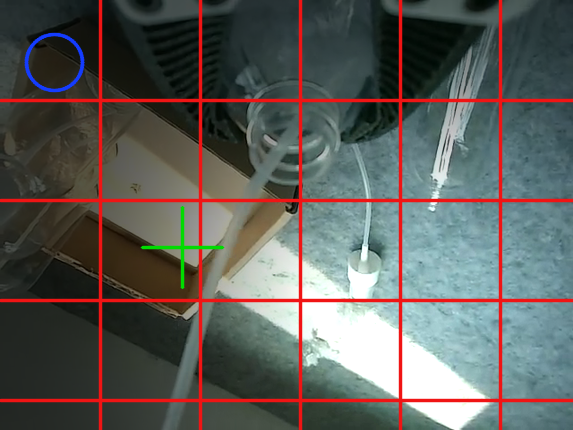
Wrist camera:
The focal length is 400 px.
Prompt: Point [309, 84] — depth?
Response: 11.1 centimetres.

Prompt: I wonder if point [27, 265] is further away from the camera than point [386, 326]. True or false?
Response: False.

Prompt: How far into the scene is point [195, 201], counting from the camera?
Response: 28.5 centimetres.

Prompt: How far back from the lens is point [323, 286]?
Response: 32.6 centimetres.

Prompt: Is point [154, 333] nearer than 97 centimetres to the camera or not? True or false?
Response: True.

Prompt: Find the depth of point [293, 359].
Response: 41.0 centimetres.

